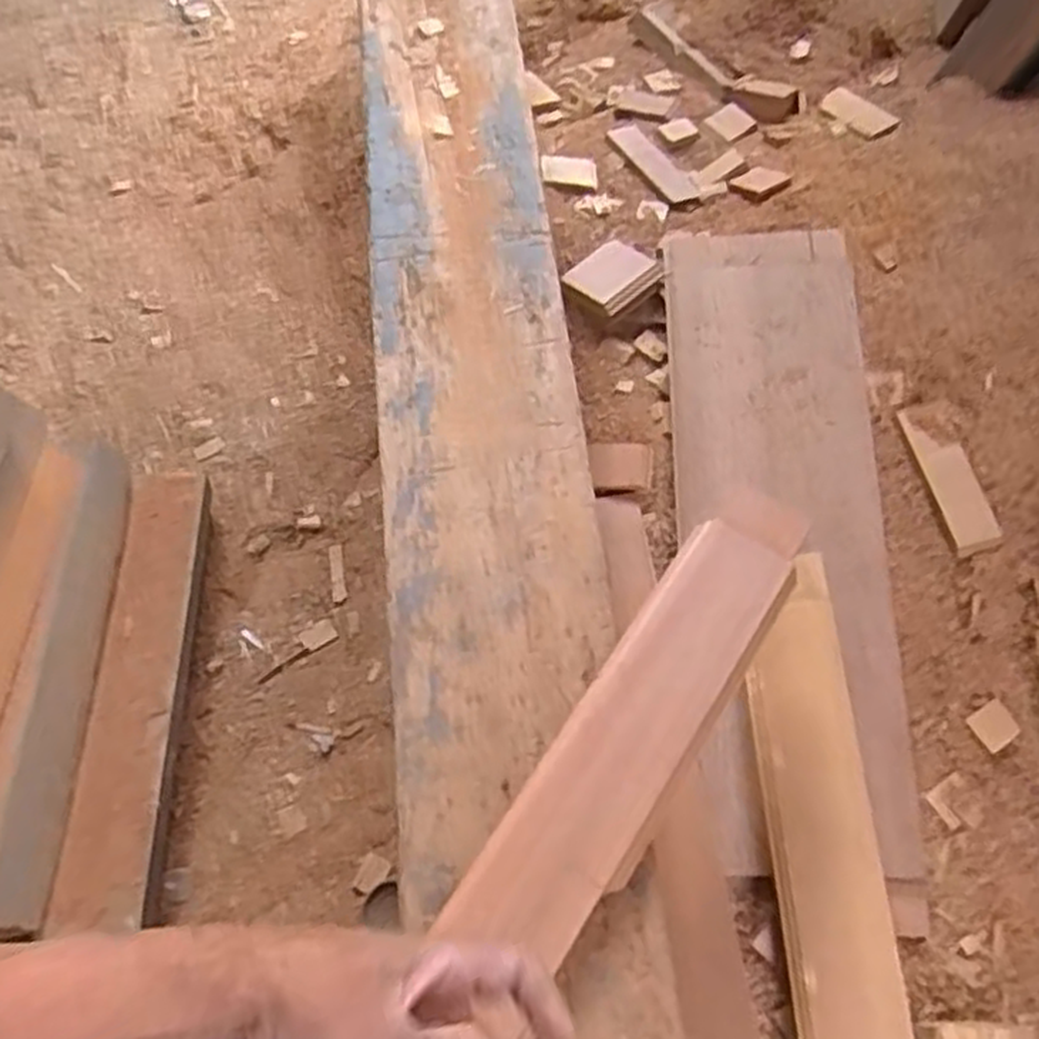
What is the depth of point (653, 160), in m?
1.18
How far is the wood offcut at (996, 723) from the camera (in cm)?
83.6
